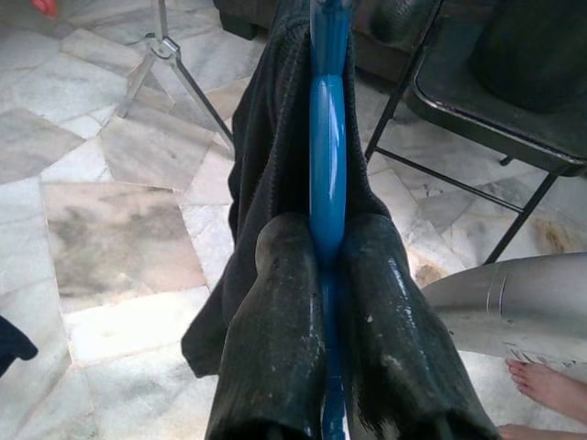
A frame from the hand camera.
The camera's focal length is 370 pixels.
<question>Any idea how far pixel (478, 97) is from pixel (459, 280) in cm? Format: JSON</question>
<answer>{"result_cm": 48.0}</answer>
<question>Are the camera and pixel (348, 49) separated by more than 6 cm? Format: JSON</question>
<answer>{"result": true}</answer>
<question>What is the true 3D distance from pixel (348, 49) to pixel (547, 334) in cm? Format: JSON</question>
<answer>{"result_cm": 33.5}</answer>
